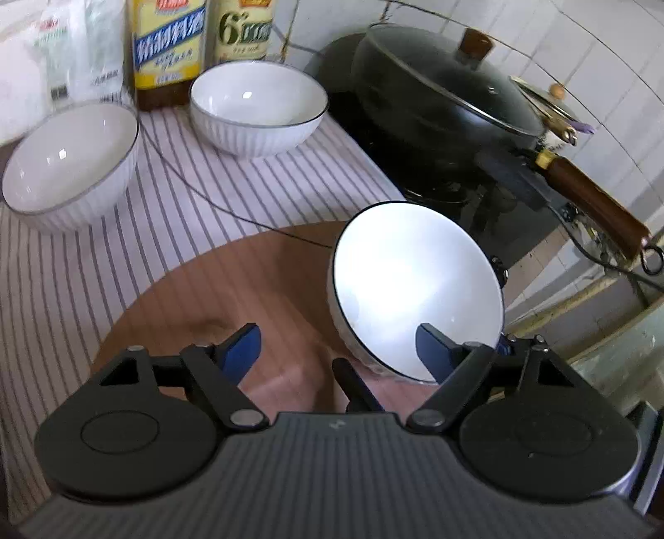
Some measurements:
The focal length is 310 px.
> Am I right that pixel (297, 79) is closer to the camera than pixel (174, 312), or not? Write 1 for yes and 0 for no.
0
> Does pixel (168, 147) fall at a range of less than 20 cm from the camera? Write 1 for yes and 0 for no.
0
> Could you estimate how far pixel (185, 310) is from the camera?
17.9 cm
